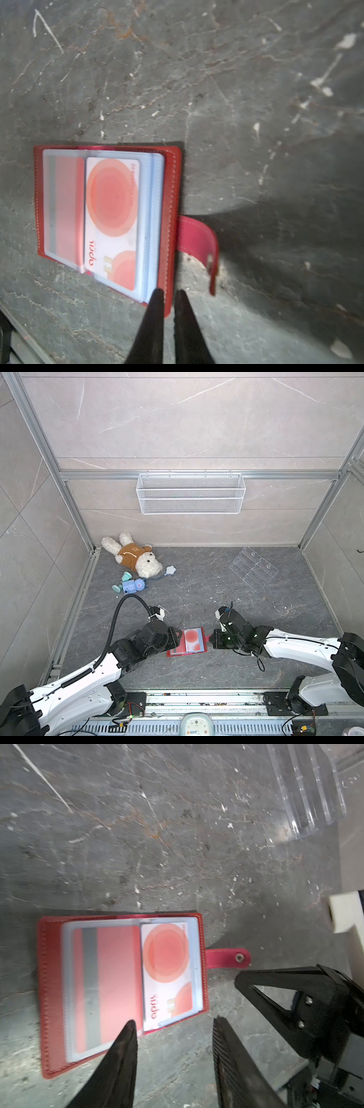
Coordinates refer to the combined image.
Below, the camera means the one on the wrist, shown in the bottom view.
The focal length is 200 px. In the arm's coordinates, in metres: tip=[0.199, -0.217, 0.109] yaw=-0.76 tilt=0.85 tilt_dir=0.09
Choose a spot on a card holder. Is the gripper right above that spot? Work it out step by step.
Card holder: at (47, 996)
Going straight down, the gripper lands at: (108, 997)
Error right in the image ≈ -0.042 m
Error up in the image ≈ 0.007 m
Image right, in the arm's axes = (cos(yaw), sin(yaw)) = (cos(-0.76), sin(-0.76)) = (0.725, -0.689)
Image up, in the arm's axes = (-sin(yaw), cos(yaw)) = (0.689, 0.725)
Move = error right × image right + error up × image up = -0.042 × (0.725, -0.689) + 0.007 × (0.689, 0.725) = (-0.026, 0.034) m
New position = tip + move = (0.199, -0.217) + (-0.026, 0.034) = (0.173, -0.183) m
Length of the move = √((-0.026)² + 0.034²) = 0.043 m
Lined up (within 0.02 m)? 0.043 ≥ 0.02, so no
